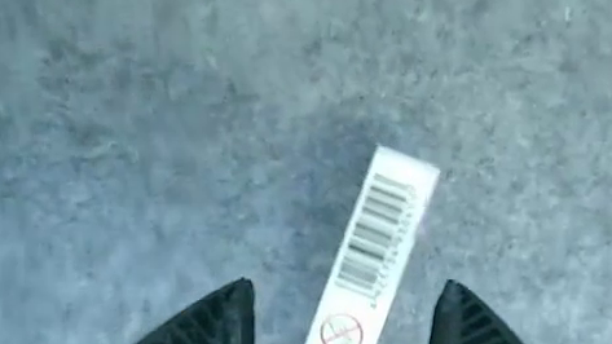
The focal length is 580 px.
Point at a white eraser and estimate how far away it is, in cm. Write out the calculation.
Location: (399, 186)
Edges: (332, 265), (396, 288)
Span in the image = √((396 − 332)² + (288 − 265)²) = 68 px
Real span ≈ 1.5 cm
Distance = focal length × real span / span in the image = 580 × 1.5 / 68 = 12.8 cm
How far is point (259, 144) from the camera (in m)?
0.151
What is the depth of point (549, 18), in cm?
14.4
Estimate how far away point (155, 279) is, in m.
0.155
